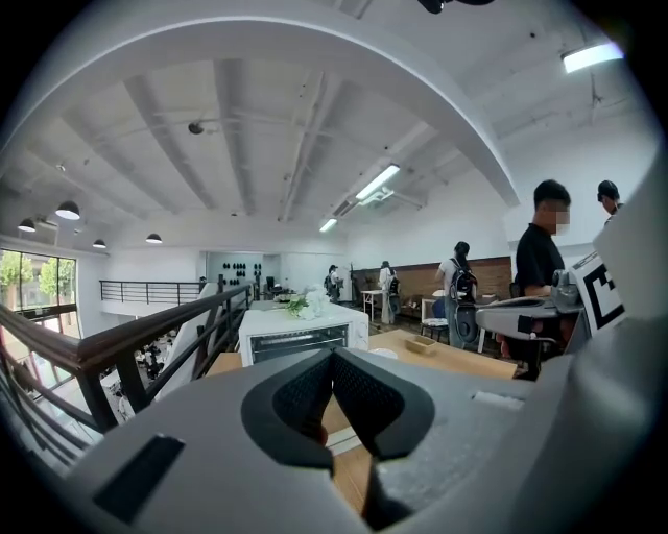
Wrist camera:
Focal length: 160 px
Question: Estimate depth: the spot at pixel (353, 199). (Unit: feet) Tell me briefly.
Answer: 10.8ft.

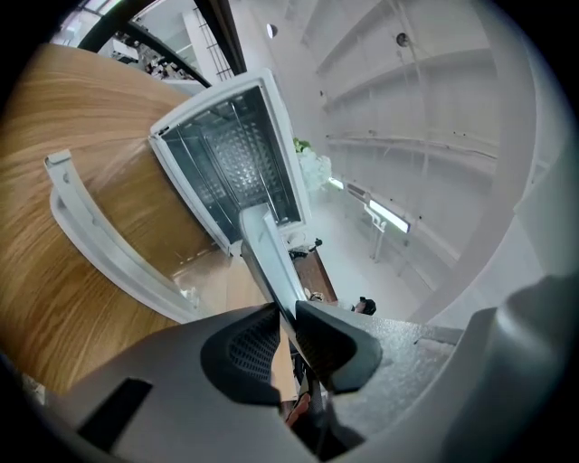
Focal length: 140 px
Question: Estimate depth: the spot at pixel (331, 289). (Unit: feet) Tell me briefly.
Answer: 10.2ft.

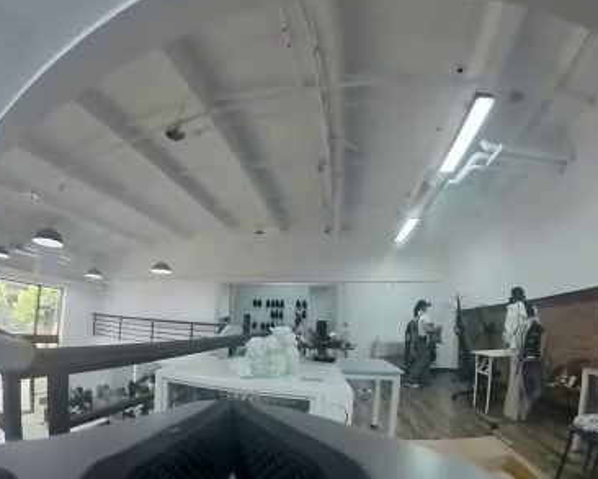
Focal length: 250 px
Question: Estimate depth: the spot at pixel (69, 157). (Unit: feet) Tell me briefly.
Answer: 10.1ft.

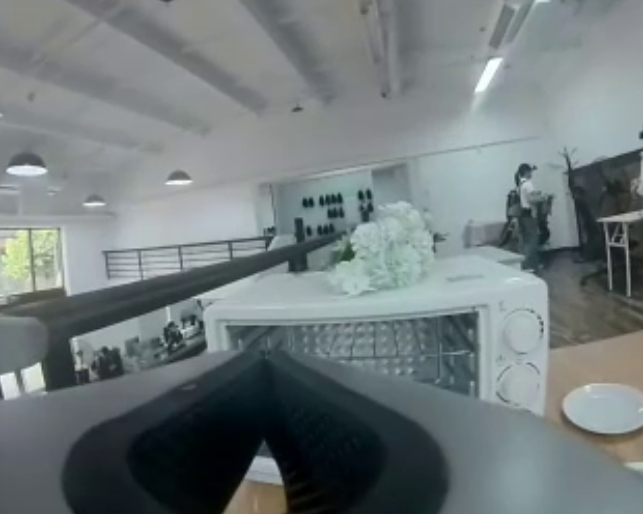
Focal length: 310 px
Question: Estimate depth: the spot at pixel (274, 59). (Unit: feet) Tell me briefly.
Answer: 13.2ft.

